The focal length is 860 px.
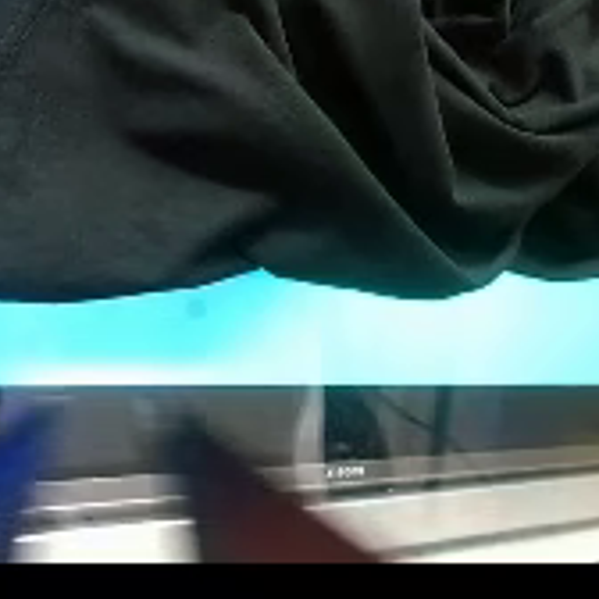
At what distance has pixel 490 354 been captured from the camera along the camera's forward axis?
369mm

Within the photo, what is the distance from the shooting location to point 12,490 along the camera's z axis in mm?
117

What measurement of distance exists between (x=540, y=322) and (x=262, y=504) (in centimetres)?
28.6

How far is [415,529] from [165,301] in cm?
15.0

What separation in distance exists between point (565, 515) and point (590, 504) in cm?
1.6

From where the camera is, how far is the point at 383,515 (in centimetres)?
35.3

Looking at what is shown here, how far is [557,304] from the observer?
1.256 ft

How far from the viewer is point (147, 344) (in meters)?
0.29

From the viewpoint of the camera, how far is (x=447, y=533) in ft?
1.22

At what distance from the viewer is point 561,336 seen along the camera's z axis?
38.7 centimetres

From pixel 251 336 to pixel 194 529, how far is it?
0.19 meters

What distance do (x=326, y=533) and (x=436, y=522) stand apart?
27.2 cm

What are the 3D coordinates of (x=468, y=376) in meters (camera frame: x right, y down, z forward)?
(0.070, 0.032, 0.364)

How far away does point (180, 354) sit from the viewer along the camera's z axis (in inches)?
11.79

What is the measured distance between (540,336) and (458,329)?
0.149 ft

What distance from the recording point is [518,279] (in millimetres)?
371

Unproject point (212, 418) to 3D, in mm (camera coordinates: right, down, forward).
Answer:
(-32, 43, 309)

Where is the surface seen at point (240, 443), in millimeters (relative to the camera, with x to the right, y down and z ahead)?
(-22, 53, 316)
